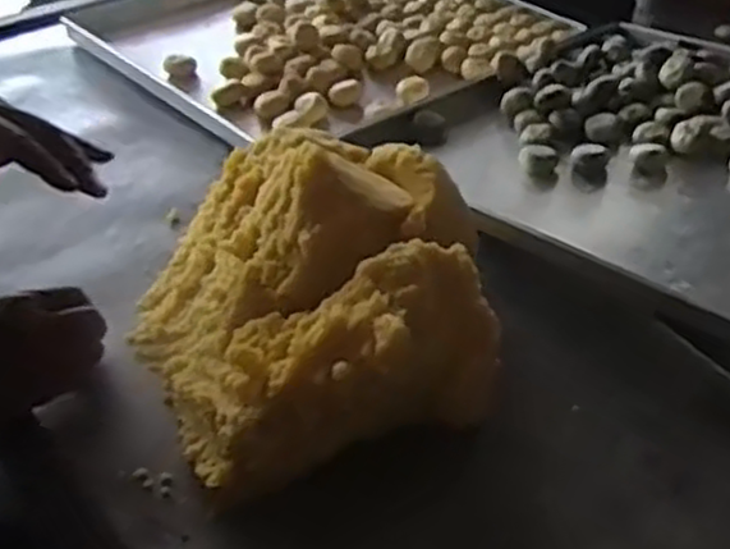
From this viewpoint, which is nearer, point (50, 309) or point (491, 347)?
point (491, 347)

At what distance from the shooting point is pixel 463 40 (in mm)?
1161

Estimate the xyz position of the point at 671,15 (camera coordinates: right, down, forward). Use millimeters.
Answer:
(461, -387, 1314)

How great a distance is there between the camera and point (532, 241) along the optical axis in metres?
0.72

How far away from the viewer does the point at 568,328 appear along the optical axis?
2.359 ft

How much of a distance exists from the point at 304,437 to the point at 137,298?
0.33 metres

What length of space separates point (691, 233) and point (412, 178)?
27.8 centimetres

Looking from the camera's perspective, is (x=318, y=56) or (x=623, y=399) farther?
(x=318, y=56)

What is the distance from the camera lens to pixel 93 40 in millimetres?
1187

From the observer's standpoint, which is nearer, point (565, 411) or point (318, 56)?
point (565, 411)

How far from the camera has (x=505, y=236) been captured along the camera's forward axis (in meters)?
0.72

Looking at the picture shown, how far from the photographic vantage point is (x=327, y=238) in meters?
0.62

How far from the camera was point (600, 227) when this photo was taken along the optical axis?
0.83m

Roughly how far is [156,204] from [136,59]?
1.032 feet

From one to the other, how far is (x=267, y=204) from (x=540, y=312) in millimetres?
238

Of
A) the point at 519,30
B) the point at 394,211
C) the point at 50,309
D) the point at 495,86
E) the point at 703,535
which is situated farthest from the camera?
the point at 519,30

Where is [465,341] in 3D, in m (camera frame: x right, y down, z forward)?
(0.070, 0.046, 0.608)

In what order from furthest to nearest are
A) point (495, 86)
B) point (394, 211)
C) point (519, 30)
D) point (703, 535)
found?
point (519, 30) > point (495, 86) > point (394, 211) > point (703, 535)

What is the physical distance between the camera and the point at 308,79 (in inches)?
42.51

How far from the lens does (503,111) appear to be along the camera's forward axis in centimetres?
100.3

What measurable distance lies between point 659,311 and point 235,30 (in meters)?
0.73

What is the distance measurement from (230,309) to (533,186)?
0.37 metres

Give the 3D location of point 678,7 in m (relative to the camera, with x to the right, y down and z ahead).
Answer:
(0.467, -0.398, 1.304)
